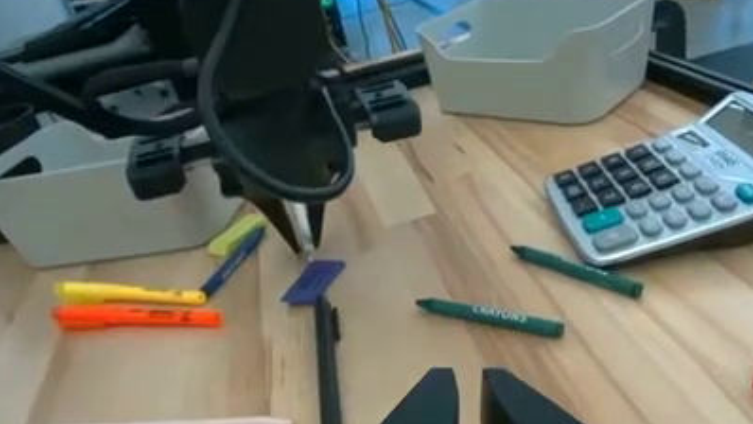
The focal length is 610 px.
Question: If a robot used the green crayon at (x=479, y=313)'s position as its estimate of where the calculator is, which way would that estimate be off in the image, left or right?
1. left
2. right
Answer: 1

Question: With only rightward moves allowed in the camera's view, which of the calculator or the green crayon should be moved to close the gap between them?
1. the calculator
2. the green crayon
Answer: 2

